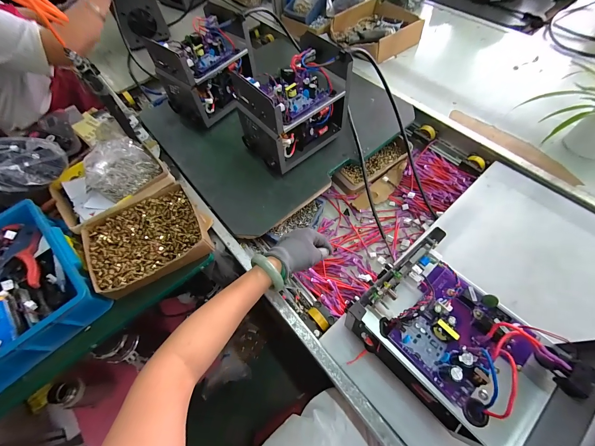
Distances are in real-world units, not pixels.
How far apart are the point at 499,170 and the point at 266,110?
0.539m

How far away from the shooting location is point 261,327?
112.5cm

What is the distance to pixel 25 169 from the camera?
53.3 cm

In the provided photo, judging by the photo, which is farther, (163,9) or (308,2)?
(163,9)

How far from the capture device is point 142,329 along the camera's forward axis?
0.678m

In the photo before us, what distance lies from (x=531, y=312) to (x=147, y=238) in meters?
0.730

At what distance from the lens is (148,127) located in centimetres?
76.3

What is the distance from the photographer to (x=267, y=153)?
0.602 metres

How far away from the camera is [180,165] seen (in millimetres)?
672

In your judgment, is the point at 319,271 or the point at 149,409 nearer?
the point at 149,409

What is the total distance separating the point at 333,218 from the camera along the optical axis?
65.5 centimetres

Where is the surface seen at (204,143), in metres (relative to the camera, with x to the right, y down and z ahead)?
(-0.251, -0.215, 0.703)

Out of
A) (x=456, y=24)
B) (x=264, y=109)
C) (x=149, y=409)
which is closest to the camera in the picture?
(x=149, y=409)

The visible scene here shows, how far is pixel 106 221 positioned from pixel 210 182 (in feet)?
0.744

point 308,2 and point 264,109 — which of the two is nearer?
point 264,109

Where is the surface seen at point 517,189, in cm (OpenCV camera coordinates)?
(48.3, -7.4, 57.2)

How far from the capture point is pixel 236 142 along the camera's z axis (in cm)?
67.9

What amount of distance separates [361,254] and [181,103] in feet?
2.034

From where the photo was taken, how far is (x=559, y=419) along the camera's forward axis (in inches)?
10.03

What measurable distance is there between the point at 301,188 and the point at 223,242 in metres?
0.218

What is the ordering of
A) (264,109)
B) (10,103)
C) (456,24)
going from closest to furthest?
1. (264,109)
2. (10,103)
3. (456,24)

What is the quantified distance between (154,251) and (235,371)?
77.1 cm

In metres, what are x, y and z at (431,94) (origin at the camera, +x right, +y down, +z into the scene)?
(0.385, -0.371, 0.747)
